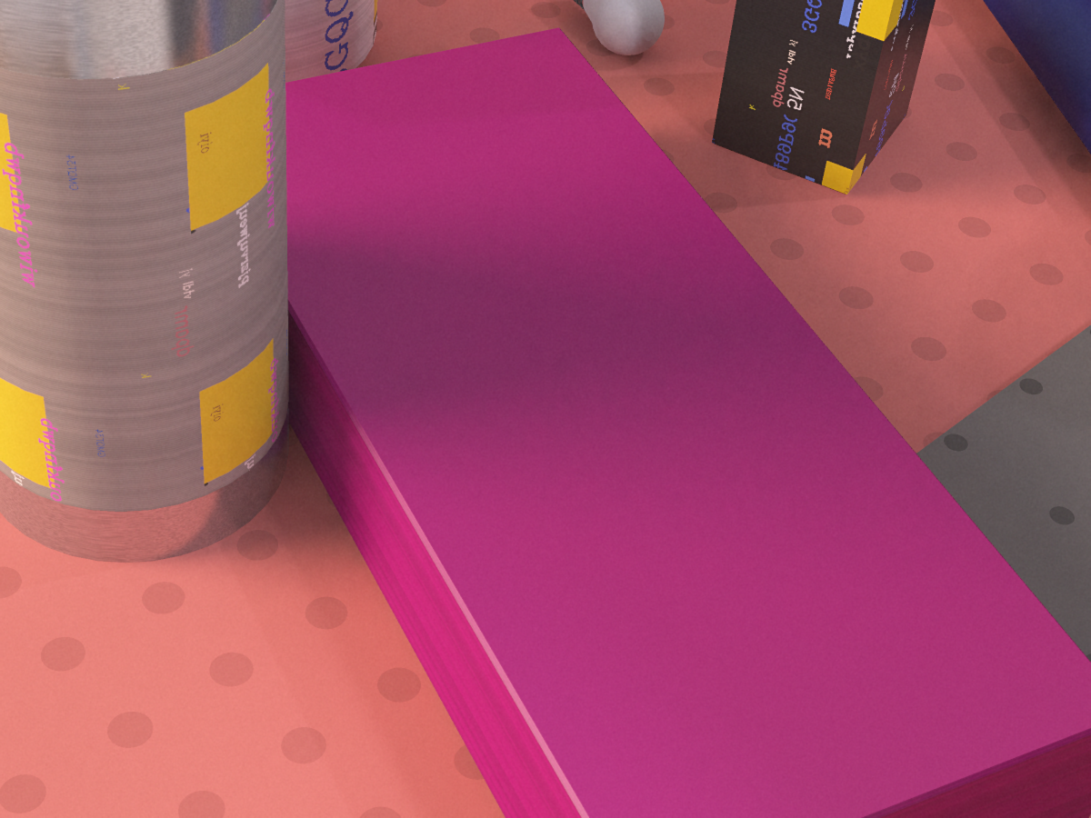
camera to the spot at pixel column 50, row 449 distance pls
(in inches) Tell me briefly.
14.7 in.
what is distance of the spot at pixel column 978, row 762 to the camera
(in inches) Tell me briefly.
13.1 in, roughly.
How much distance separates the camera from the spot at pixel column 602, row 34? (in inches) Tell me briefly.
Around 20.8 in.
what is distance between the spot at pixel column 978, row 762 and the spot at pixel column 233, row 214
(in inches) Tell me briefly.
About 6.3 in, straight-line.
